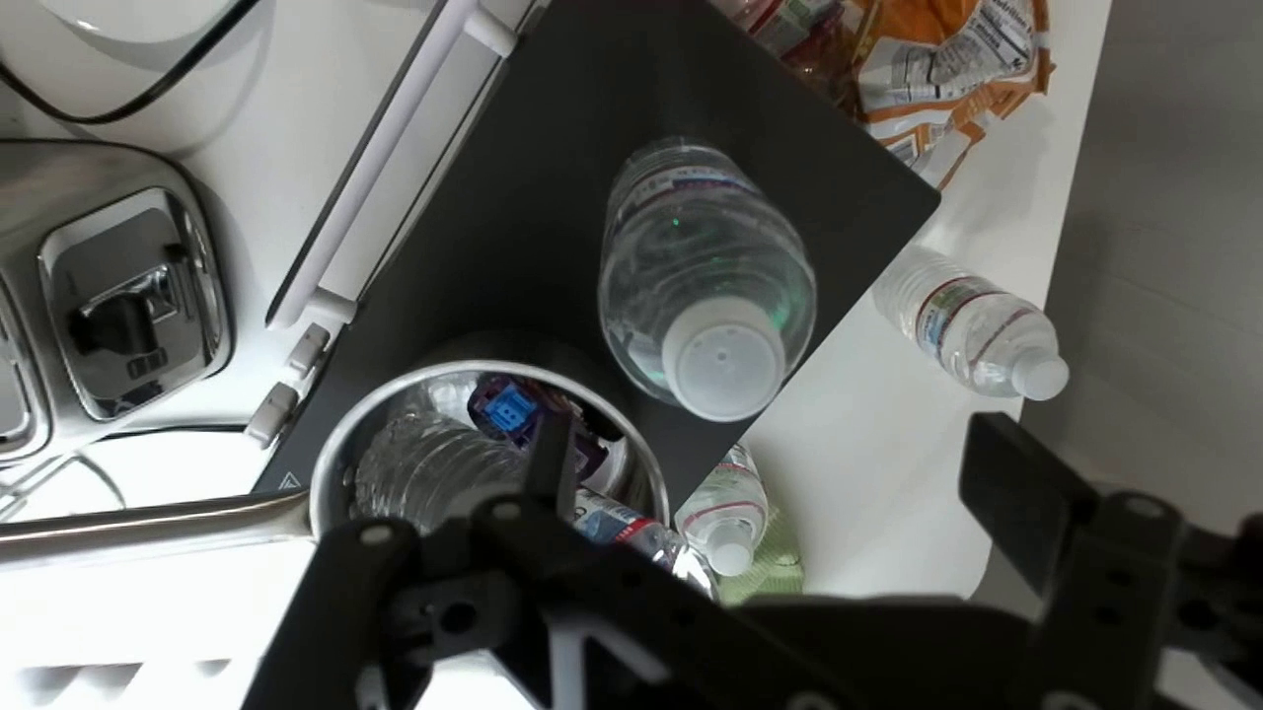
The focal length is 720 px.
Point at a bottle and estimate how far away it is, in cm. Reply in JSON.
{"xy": [706, 267], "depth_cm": 18.2}
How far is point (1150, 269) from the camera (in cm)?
101.9
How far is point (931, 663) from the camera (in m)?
0.085
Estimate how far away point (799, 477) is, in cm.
63.2
